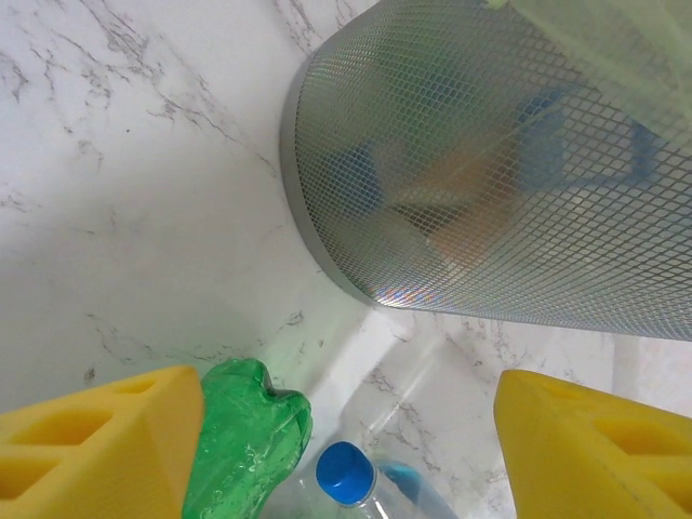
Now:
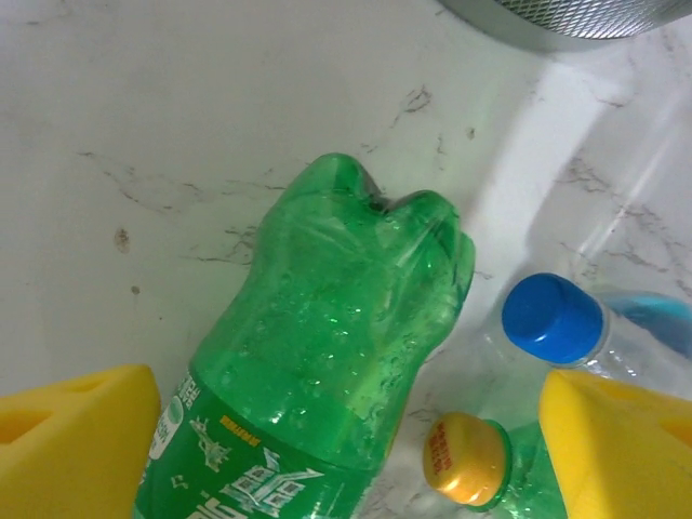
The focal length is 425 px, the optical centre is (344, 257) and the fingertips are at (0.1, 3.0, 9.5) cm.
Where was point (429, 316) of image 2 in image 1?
[285, 461]
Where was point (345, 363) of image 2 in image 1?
[238, 484]
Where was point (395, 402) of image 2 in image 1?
[254, 514]
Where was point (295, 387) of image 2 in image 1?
[208, 494]
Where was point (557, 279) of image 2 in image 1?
[352, 447]
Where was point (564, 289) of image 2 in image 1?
[355, 454]
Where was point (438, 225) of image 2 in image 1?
[300, 411]
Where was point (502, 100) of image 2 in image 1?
[342, 326]
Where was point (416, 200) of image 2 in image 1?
[292, 395]
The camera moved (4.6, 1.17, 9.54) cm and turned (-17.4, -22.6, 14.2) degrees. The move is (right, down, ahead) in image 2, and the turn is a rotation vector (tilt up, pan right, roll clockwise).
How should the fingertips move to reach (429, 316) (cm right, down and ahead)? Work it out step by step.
Match in image 1: (285, 461)
Lens distortion: small
Without the rotation = (285, 461) rotated by (17.4, 22.6, -14.2) degrees = (487, 311)
Parallax in x = 487 - 429 = 58 px
Pixels from centre = 487 - 344 = 143 px
Depth = (focal length × move right - pixels from centre × move ahead) / parallax = (425 × 4.6 - 143 × 9.54) / 58 = (1955 - 1364.22) / 58 = 590.78 / 58 = 10.2 cm
Right of the camera = (x - centre x) × depth / focal length = (429 - 344) × 10.2 / 425 = 2.0 cm
Down from the camera = (y - centre y) × depth / focal length = (316 - 257) × 10.2 / 425 = 1.4 cm
Offset = (right, down, depth) - fingertips = (2.0, 1.4, 10.2) - (0.1, 3.0, 9.5) = (1.9, -1.6, 0.7) cm
Between the fingers? maybe
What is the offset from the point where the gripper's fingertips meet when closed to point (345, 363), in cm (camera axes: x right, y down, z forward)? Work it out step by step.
Match in image 1: (238, 484)
Lens distortion: small
Without the rotation = (238, 484) rotated by (17.4, 22.6, -14.2) degrees = (448, 334)
Parallax in x = 448 - 345 = 103 px
Pixels from centre = 448 - 344 = 104 px
Depth = (focal length × move right - pixels from centre × move ahead) / parallax = (425 × 4.6 - 104 × 9.54) / 103 = (1955 - 992.16) / 103 = 962.84 / 103 = 9.3 cm
Right of the camera = (x - centre x) × depth / focal length = (345 - 344) × 9.3 / 425 = 0.0 cm
Down from the camera = (y - centre y) × depth / focal length = (363 - 257) × 9.3 / 425 = 2.3 cm
Offset = (right, down, depth) - fingertips = (0.0, 2.3, 9.3) - (0.1, 3.0, 9.5) = (-0.1, -0.7, -0.2) cm
Between the fingers? yes
